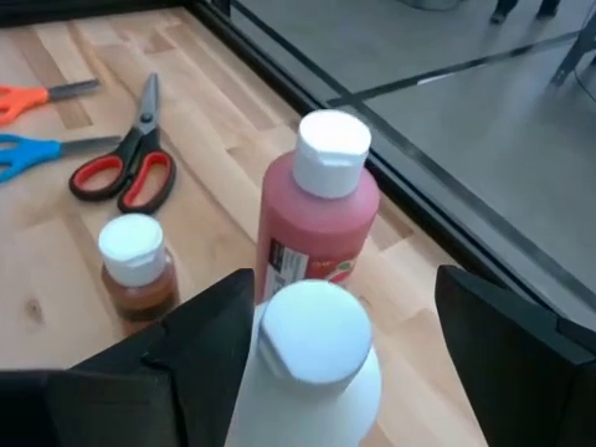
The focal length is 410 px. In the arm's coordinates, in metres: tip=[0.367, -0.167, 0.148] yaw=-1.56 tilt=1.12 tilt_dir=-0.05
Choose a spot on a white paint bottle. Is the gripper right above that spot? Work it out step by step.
White paint bottle: at (308, 361)
Where the gripper would land: (355, 291)
Error right in the image: about -0.012 m
Error up in the image: about -0.020 m
Image right, in the arm's axes = (cos(yaw), sin(yaw)) = (cos(-1.56), sin(-1.56)) = (0.011, -1.000)
Image up, in the arm's axes = (-sin(yaw), cos(yaw)) = (1.000, 0.011)
Move = error right * image right + error up * image up = -0.012 * (0.011, -1.000) + (-0.020) * (1.000, 0.011) = (-0.020, 0.012) m
Target = tip + move = (0.367, -0.167) + (-0.020, 0.012) = (0.347, -0.155) m
Distance to move = sqrt((-0.020)^2 + 0.012^2) = 0.023 m
Lined up (within 0.02 m)? 0.023 >= 0.02, so no
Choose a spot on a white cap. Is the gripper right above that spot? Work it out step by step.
White cap: at (332, 159)
Where the gripper would land: (355, 291)
Error right in the image: about -0.005 m
Error up in the image: about 0.054 m
Image right, in the arm's axes = (cos(yaw), sin(yaw)) = (cos(-1.56), sin(-1.56)) = (0.011, -1.000)
Image up, in the arm's axes = (-sin(yaw), cos(yaw)) = (1.000, 0.011)
Move = error right * image right + error up * image up = -0.005 * (0.011, -1.000) + 0.054 * (1.000, 0.011) = (0.054, 0.006) m
Target = tip + move = (0.367, -0.167) + (0.054, 0.006) = (0.421, -0.161) m
Distance to move = sqrt(0.054^2 + 0.006^2) = 0.054 m
Lined up (within 0.02 m)? 0.054 >= 0.02, so no
